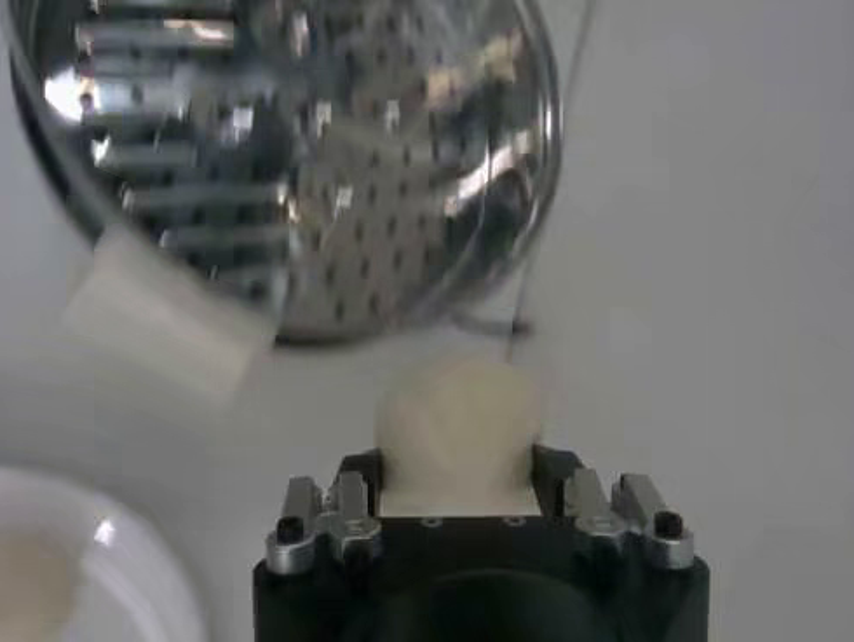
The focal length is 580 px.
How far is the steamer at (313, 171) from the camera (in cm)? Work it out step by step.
Actual size ≈ 28.0 cm
Endpoints: (47, 171), (558, 171)
Size in pixels = 558 − 47 = 511 px
Depth = focal length × actual size / size in pixels = 580 × 28.0 / 511 = 31.8 cm
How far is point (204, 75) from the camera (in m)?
0.33
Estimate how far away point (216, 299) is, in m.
0.26
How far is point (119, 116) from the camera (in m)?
0.30
